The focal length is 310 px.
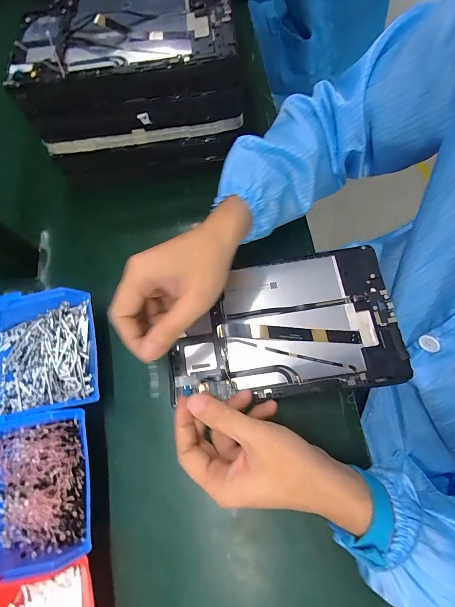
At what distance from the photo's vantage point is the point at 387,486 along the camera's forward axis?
0.825 ft

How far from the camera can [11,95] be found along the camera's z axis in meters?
0.329

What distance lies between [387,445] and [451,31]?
44.4 cm

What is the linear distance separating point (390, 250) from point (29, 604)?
0.551m

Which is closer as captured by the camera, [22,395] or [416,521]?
[416,521]

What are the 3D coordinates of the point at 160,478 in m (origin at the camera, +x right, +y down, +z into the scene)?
(-0.071, 0.186, 0.332)

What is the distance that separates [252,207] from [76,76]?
22.8 centimetres

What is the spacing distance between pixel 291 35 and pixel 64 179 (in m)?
0.642

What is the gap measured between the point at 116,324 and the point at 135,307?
20 millimetres

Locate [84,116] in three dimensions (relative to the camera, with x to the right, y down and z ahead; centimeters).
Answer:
(-16.1, -21.0, 35.1)

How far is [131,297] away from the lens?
0.819ft

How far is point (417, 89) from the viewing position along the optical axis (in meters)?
0.264

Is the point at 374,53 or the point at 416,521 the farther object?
the point at 374,53

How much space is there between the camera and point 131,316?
25.5 cm

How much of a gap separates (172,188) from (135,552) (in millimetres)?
436

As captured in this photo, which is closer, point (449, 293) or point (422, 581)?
point (422, 581)

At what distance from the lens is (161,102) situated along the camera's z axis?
0.341 m

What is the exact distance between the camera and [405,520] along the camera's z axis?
0.231 meters

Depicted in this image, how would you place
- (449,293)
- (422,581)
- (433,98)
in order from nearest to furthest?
(422,581) → (433,98) → (449,293)

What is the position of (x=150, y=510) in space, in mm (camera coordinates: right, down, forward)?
(-79, 211, 318)

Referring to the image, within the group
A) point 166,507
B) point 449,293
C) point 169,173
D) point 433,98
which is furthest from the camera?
point 169,173

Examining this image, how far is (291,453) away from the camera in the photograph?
227mm

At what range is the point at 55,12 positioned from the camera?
359mm
